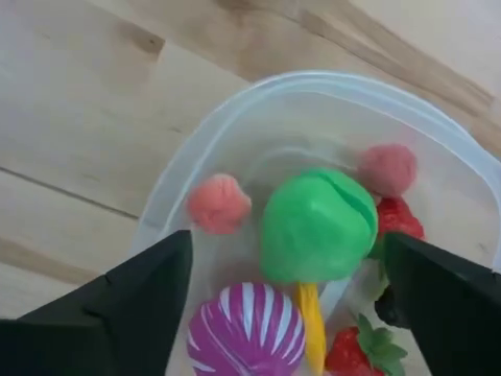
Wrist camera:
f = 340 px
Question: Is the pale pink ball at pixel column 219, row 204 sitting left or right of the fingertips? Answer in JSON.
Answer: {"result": "left"}

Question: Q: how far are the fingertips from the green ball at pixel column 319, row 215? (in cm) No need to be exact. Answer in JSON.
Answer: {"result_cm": 3}

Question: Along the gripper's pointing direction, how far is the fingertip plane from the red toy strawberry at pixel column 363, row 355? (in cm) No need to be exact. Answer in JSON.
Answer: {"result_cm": 5}

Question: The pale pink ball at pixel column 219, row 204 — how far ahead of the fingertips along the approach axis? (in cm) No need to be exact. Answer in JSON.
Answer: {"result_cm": 4}

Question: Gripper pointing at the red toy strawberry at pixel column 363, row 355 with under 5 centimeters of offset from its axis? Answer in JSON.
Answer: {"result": false}

